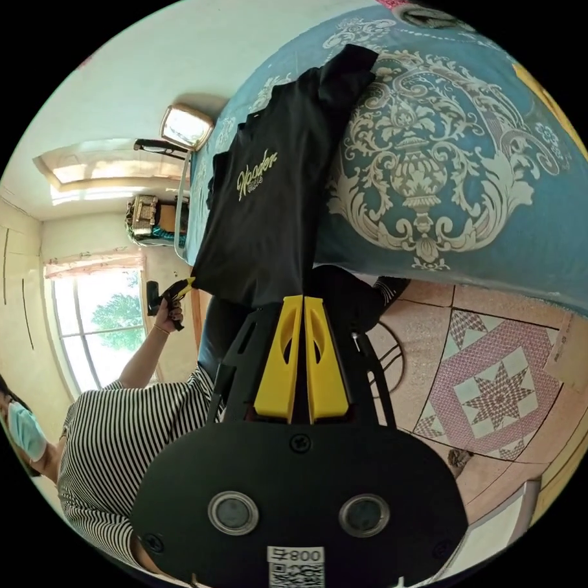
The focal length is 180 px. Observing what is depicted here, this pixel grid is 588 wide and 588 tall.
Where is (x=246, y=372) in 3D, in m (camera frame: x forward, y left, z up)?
(0.070, 0.020, -0.032)

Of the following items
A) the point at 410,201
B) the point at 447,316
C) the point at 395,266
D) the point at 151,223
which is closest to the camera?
the point at 410,201

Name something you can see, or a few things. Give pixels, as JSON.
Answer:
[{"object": "blue patterned bedspread", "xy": [480, 169]}]

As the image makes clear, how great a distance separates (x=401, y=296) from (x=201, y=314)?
3.268m

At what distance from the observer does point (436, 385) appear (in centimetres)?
53.3

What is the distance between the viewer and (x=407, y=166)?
0.525ft

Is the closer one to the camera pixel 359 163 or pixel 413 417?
pixel 359 163

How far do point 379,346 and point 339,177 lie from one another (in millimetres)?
718

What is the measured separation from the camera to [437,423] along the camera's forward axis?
1.657 feet

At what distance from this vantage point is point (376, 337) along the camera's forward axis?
2.456ft

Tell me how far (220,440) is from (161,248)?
3479 mm

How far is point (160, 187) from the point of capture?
64.36 inches

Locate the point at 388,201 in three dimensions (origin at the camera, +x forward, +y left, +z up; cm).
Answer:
(18.4, -11.2, 11.2)

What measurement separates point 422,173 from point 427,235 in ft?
0.245

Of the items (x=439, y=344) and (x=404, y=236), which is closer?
(x=404, y=236)

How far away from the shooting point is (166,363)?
9.288 feet

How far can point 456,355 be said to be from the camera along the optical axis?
0.485 meters

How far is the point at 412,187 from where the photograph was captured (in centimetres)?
16.1
